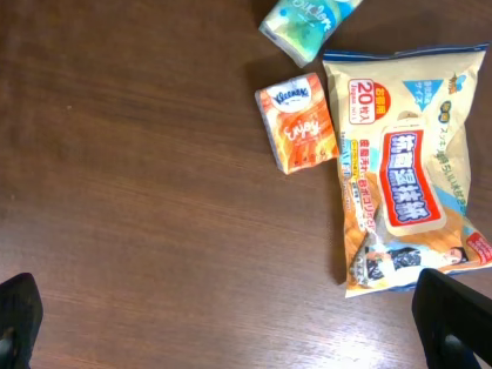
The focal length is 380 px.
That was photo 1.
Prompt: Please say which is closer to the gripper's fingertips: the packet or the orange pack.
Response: the orange pack

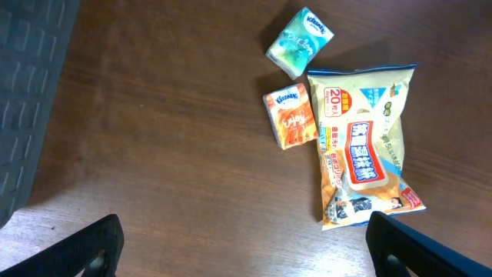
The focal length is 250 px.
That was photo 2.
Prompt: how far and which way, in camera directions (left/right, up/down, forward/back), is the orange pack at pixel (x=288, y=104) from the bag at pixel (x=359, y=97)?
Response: left 9.3 centimetres, down 1.0 centimetres, back 0.8 centimetres

